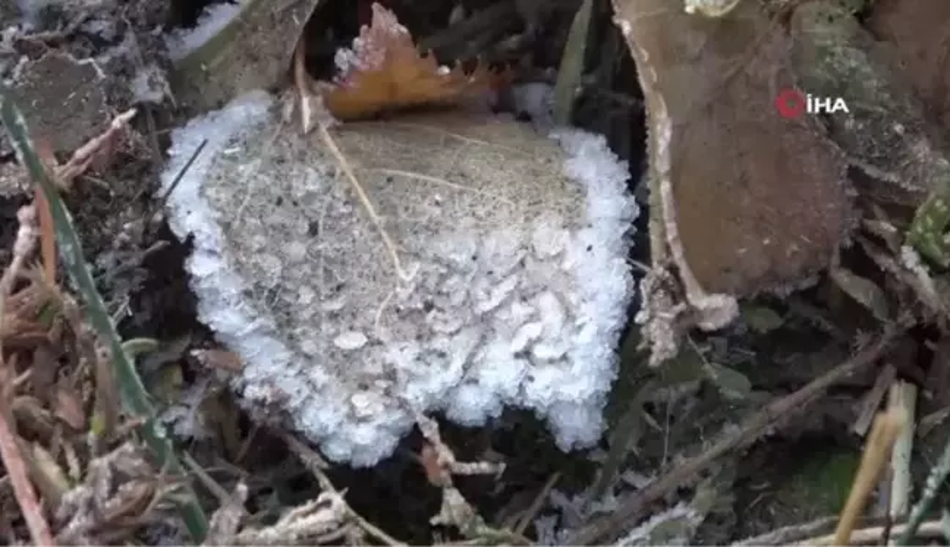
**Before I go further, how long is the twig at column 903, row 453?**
roughly 16 millimeters

